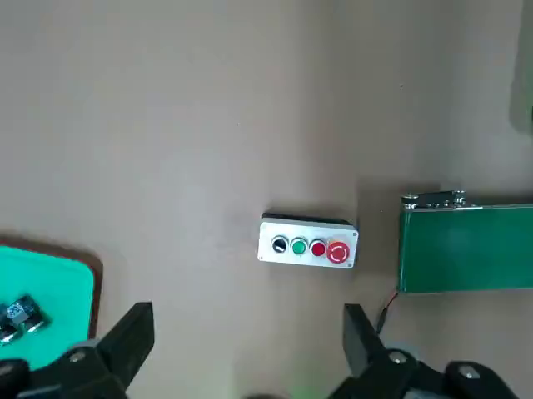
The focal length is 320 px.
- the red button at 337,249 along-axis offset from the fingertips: 38.6 centimeters.
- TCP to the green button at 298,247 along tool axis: 39.1 centimeters.
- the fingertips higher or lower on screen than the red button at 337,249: Lower.
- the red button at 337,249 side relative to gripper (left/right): Right.
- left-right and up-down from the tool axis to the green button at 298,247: Right by 5.4 centimeters; down by 7.3 centimeters.
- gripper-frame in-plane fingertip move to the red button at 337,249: Right by 12.0 centimeters; down by 7.6 centimeters.
